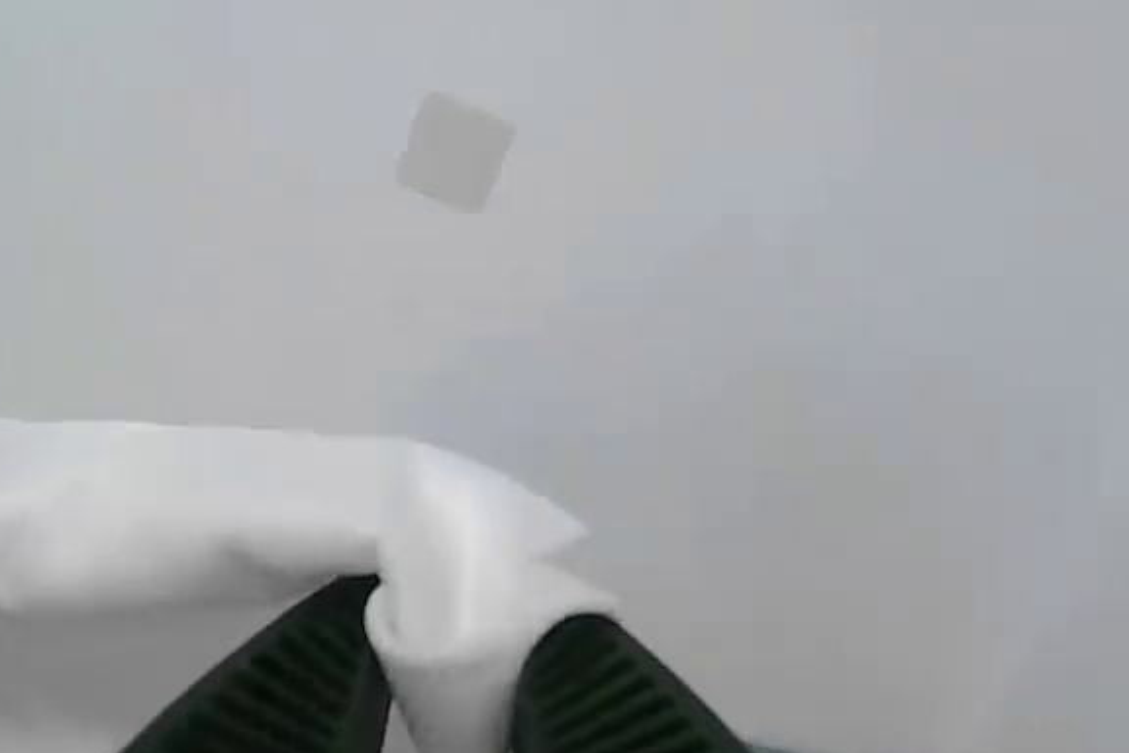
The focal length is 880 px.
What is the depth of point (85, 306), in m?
0.561
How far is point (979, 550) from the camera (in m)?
0.658
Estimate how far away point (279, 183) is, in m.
0.539
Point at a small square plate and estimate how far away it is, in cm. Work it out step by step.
Position in the image: (455, 150)
Opposite edges: (435, 200), (472, 106)
Apparent size = sqrt((472 - 435)**2 + (200 - 106)**2) = 101 px
Physical size ~ 6.0 cm
Distance = focal length * physical size / apparent size = 880 * 6.0 / 101 = 52.3 cm
